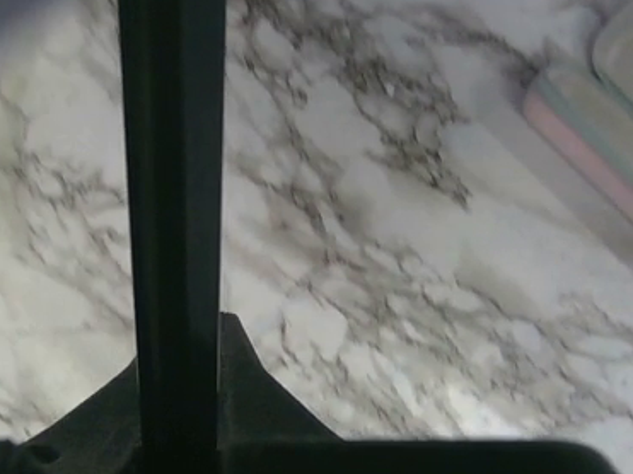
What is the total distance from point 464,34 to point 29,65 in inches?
11.73

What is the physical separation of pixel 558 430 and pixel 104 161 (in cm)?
32.8

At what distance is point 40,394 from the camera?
41.3cm

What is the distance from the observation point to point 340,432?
15.98 inches

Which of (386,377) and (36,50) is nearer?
(386,377)

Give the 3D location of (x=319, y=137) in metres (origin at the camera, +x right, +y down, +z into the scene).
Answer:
(0.001, -0.065, 0.440)

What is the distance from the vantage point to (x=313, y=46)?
451 millimetres

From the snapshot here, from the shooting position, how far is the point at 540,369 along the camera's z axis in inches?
16.25

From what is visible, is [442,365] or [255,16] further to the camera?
[255,16]

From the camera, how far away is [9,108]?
44.7 centimetres

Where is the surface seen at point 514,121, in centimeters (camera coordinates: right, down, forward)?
(12.3, -7.2, 43.9)

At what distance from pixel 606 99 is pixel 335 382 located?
243 millimetres

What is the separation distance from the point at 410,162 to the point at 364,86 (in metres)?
0.059

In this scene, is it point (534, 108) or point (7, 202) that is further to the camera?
point (7, 202)

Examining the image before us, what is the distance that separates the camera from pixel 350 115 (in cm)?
44.2

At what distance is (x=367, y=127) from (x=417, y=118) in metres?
0.032

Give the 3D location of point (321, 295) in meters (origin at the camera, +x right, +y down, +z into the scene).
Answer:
(0.002, 0.037, 0.422)

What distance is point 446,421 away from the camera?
1.338ft

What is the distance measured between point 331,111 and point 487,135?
0.099m

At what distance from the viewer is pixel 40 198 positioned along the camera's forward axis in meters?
0.436

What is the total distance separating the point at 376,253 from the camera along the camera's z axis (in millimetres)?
426
